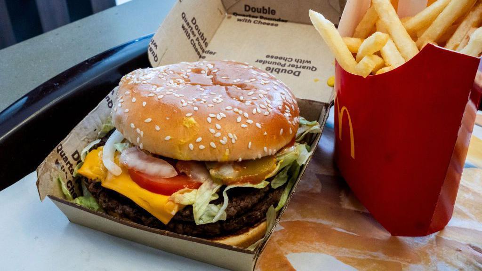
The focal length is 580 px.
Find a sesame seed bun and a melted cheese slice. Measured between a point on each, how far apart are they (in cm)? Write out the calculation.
Sesame seed bun: at (205, 111), depth: about 31.0 cm
Melted cheese slice: at (128, 187), depth: about 31.5 cm
Offset across the image: about 5.8 cm
Depth offset = 31.5 - 31.0 = 0.5 cm
Distance = sqrt(offset across the image^2 + depth offset^2) = sqrt(5.8^2 + 0.5^2) = 5.8 cm
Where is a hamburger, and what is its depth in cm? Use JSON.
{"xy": [197, 151], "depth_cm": 30.5}
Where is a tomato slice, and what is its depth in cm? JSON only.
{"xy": [163, 182], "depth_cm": 31.2}
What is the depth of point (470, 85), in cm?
26.1
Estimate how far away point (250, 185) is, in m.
0.31
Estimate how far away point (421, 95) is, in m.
0.27
